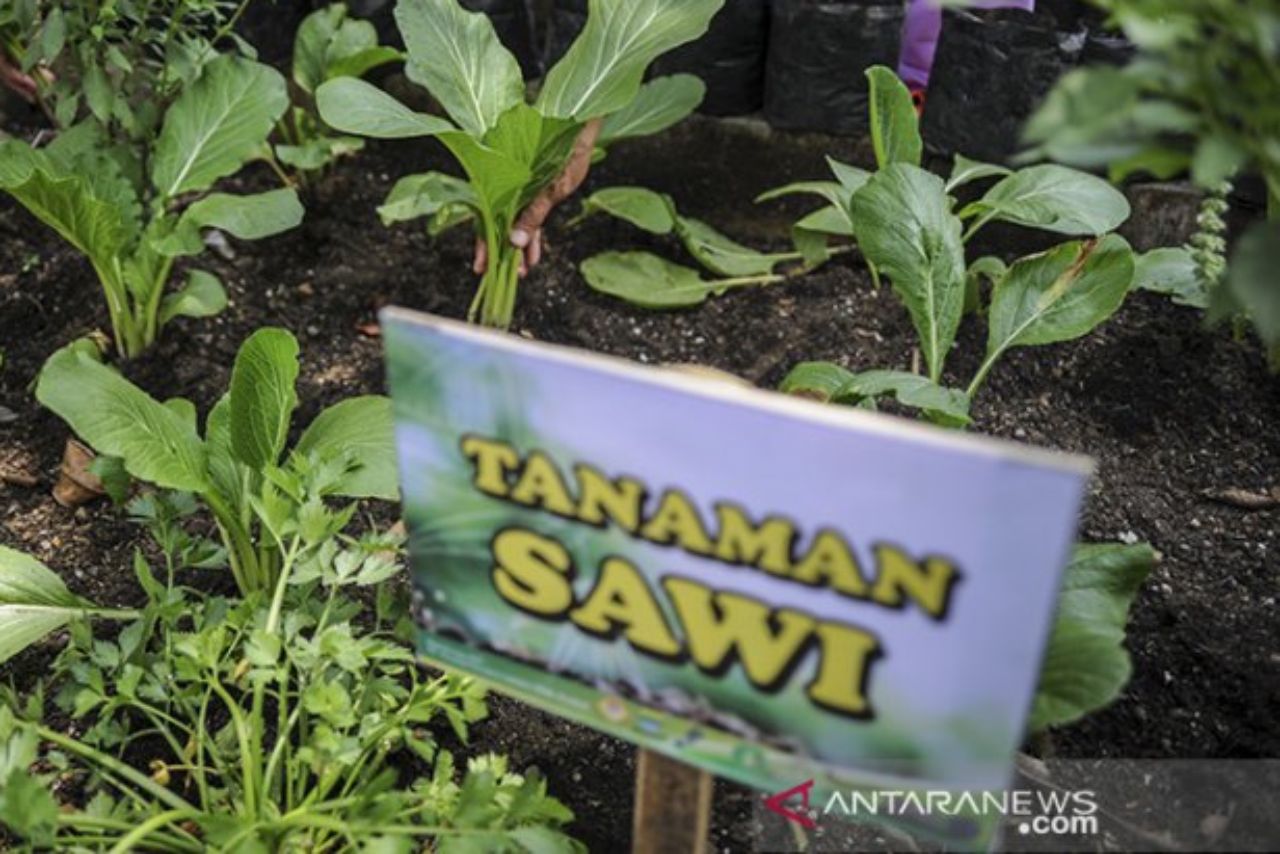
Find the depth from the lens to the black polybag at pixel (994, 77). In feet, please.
7

